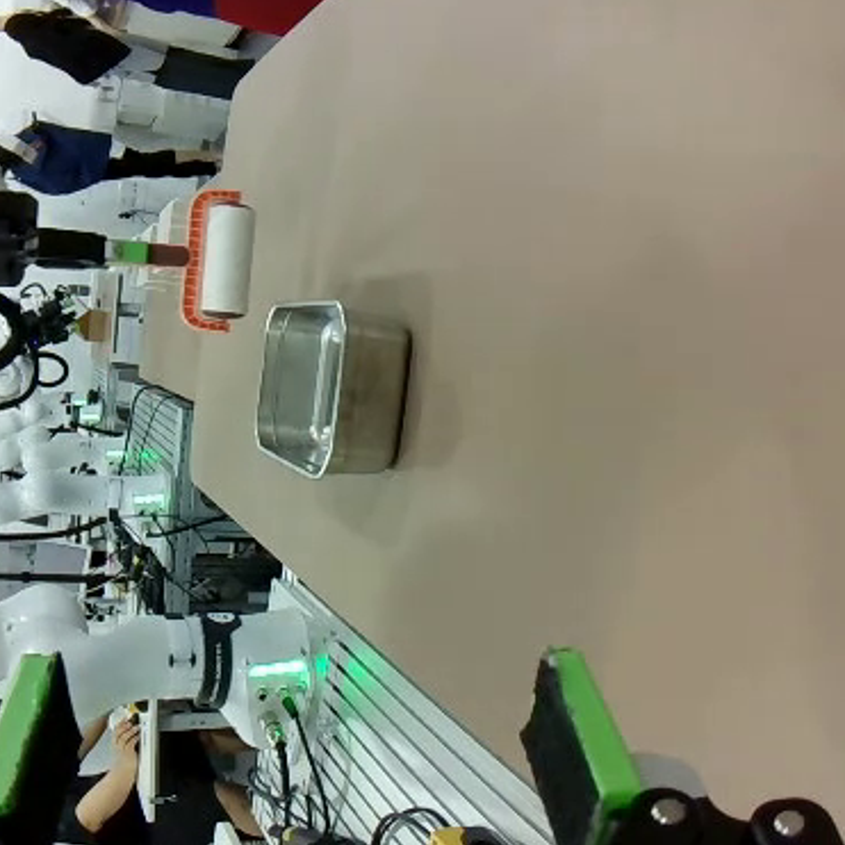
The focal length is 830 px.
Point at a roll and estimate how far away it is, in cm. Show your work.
Location: (233, 222)
Edges: (221, 318), (233, 202)
Size in the image = √((233 − 221)² + (318 − 202)²) = 117 px
Actual size ≈ 10.9 cm
Depth = focal length × actual size ÷ size in the image = 830 × 10.9 ÷ 117 = 77.3 cm
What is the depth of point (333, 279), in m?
0.728
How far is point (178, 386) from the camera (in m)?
2.374
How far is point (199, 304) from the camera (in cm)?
76.3
